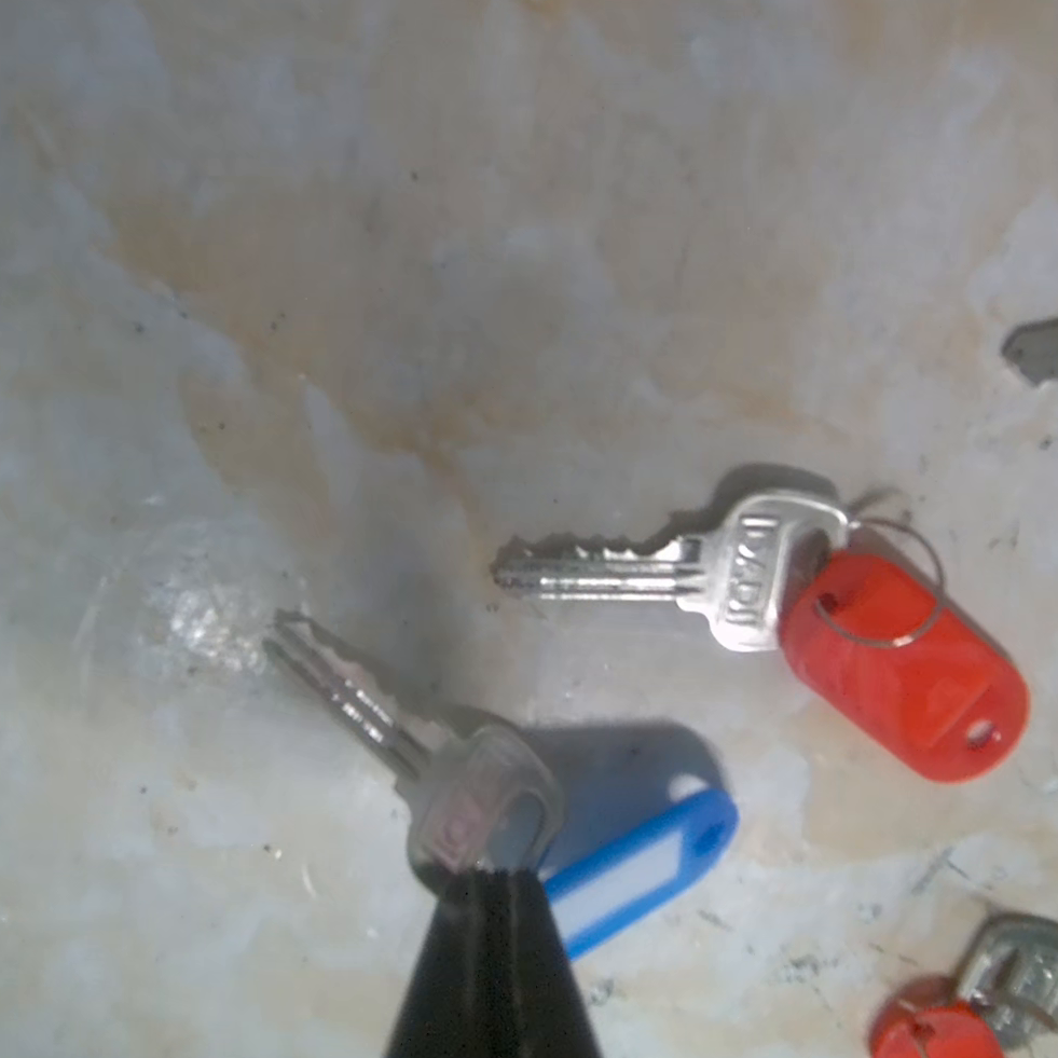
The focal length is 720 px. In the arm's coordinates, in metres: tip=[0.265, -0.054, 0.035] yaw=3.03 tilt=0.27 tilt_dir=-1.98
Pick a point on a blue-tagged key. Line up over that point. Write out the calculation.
Blue-tagged key: at (620, 874)
Going straight down, the gripper lands at: (503, 805)
Gap right in the picture: about 0.018 m
Gap up in the picture: about -0.012 m
Picture right, in the arm's axes = (cos(yaw), sin(yaw)) = (cos(3.03), sin(3.03)) = (-0.994, 0.111)
Picture up, in the arm's axes = (-sin(yaw), cos(yaw)) = (-0.111, -0.994)
Move = gap right * picture right + gap up * picture up = 0.018 * (-0.994, 0.111) + (-0.012) * (-0.111, -0.994) = (-0.017, 0.014) m
Target = tip + move = (0.265, -0.054) + (-0.017, 0.014) = (0.248, -0.040) m
Length of the move = sqrt((-0.017)^2 + 0.014^2) = 0.022 m
Lined up to begin with (within 0.02 m)? 0.022 >= 0.02, so no
